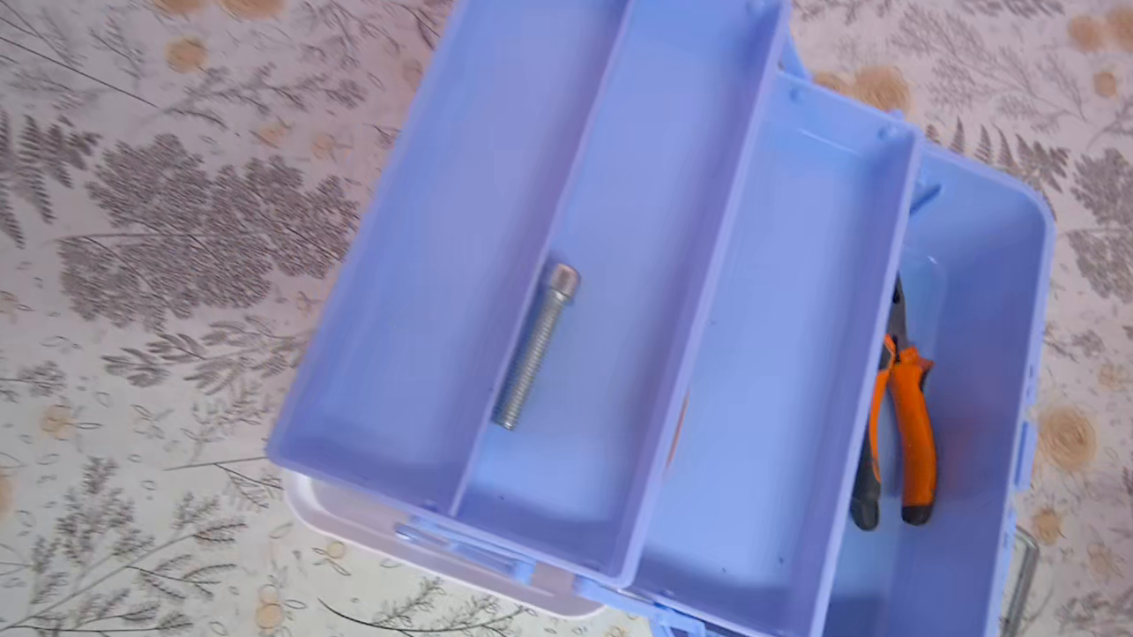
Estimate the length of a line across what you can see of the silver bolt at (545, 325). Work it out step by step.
Actual size ~ 6.0 cm
Edges: (504, 428), (569, 266)
Apparent size = sqrt((569 - 504)**2 + (428 - 266)**2) = 175 px
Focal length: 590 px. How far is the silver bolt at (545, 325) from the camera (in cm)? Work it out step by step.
Depth = focal length * actual size / apparent size = 590 * 6.0 / 175 = 20.2 cm
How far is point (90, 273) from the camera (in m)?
0.318
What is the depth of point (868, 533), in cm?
33.8
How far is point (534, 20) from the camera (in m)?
0.250
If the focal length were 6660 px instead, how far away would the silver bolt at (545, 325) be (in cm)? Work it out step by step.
Depth = focal length * actual size / apparent size = 6660 * 6.0 / 175 = 228.3 cm
